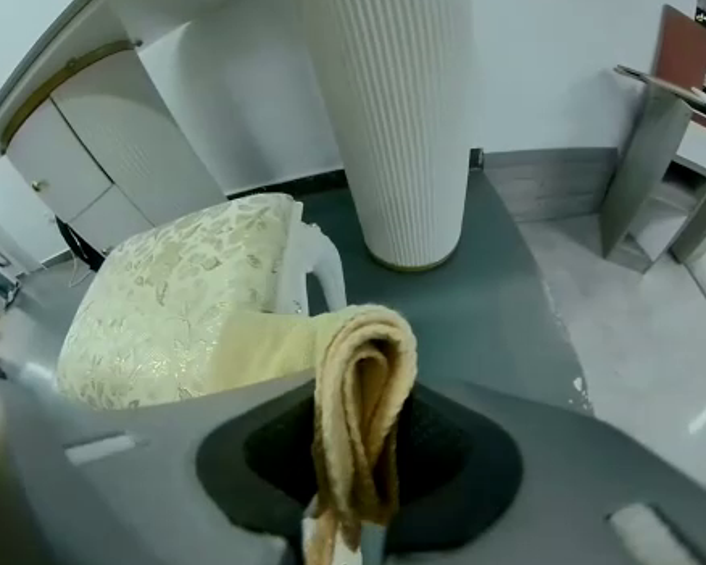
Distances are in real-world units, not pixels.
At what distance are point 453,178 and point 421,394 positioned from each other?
0.441 meters

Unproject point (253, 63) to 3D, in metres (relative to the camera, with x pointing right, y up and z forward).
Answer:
(-0.307, 0.642, 0.525)

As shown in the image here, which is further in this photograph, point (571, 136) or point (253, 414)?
point (571, 136)

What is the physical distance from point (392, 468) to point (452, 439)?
4.5 cm

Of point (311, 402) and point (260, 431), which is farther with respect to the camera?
point (311, 402)

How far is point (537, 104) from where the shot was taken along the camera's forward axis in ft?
1.898

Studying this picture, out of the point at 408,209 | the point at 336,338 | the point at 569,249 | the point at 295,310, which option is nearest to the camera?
the point at 336,338

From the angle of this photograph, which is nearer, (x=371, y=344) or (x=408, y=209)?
(x=371, y=344)

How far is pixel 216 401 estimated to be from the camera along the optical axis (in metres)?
0.071

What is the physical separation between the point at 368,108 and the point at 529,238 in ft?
3.179

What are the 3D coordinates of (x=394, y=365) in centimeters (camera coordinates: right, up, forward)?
(1.6, -3.3, 9.5)

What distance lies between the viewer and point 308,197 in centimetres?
94.3

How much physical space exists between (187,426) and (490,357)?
566mm

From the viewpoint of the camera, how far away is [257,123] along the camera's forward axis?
0.692m

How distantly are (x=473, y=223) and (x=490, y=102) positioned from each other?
42.9cm

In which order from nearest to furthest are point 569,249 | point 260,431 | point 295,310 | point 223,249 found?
point 260,431 → point 223,249 → point 295,310 → point 569,249

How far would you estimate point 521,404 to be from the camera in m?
0.069

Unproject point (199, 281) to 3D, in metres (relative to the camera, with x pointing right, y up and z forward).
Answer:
(-0.135, -0.002, 0.195)

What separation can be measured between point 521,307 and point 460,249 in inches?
8.95

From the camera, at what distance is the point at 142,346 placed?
17.1 cm

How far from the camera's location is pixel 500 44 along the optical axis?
448 millimetres

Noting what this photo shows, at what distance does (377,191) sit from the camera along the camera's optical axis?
451 mm

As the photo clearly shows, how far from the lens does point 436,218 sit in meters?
0.489
